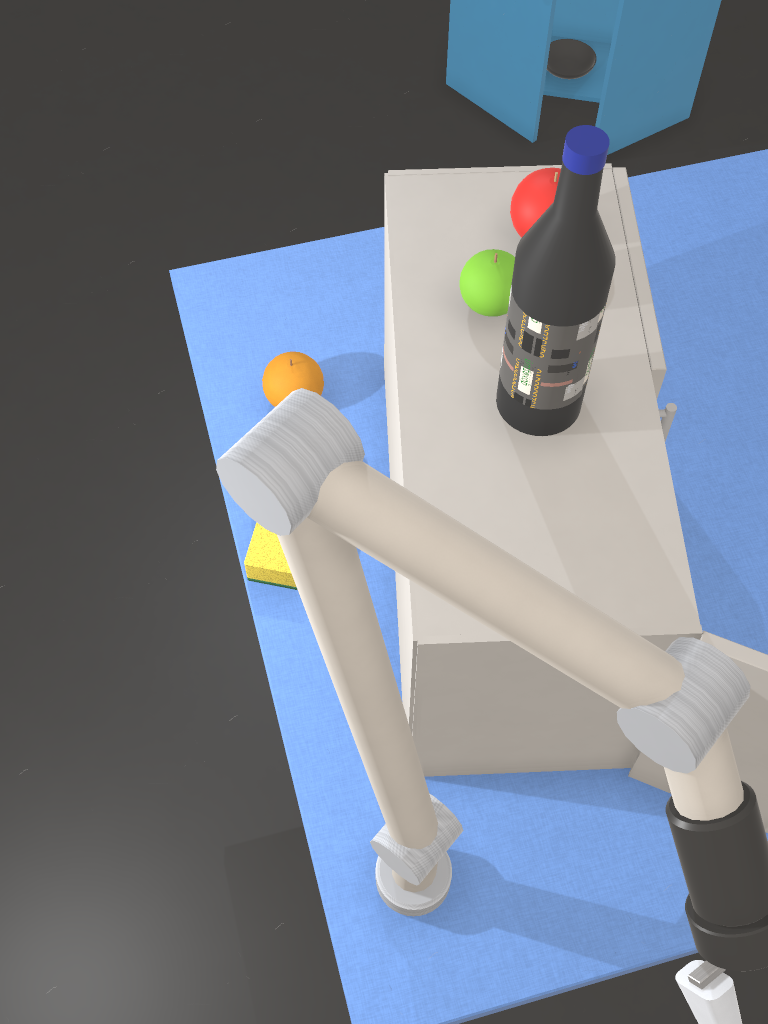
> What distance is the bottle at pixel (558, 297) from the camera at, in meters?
It's 0.91 m away.
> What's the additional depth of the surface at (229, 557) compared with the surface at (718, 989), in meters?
The surface at (229, 557) sits 1.55 m further back.
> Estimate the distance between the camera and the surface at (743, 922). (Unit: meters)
The depth is 0.76 m.
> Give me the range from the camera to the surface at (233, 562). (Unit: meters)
Its depth is about 2.31 m.
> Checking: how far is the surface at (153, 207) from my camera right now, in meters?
Its depth is about 2.78 m.
